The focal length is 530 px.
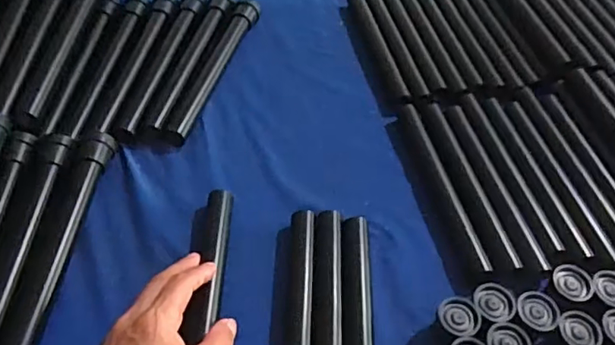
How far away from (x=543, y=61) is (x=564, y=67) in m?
0.03

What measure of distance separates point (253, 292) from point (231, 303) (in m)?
0.02

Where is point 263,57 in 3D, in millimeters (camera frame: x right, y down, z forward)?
(-55, -143, 664)

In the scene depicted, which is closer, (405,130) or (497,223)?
(497,223)

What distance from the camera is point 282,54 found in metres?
0.67

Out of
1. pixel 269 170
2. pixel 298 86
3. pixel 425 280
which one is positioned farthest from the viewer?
pixel 298 86

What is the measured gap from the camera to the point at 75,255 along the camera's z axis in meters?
0.47

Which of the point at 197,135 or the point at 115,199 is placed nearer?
the point at 115,199

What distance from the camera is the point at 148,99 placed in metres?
0.59

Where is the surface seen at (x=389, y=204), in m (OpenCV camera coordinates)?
(0.085, 0.033, 0.548)

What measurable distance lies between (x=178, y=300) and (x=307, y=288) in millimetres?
114

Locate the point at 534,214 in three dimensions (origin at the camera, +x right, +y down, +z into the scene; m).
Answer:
(0.229, 0.042, 0.531)

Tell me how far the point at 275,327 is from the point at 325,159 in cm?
20.1

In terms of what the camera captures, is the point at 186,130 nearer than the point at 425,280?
No

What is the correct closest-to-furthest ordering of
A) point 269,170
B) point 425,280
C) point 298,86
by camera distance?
point 425,280 → point 269,170 → point 298,86

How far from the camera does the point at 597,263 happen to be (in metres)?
0.50

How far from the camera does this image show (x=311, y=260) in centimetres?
47.8

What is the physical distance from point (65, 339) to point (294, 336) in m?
0.18

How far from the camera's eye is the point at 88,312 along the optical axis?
444 millimetres

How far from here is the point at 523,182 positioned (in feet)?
1.83

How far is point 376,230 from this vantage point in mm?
528

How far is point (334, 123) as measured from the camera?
0.61 metres

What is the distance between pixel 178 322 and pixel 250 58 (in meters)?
0.37
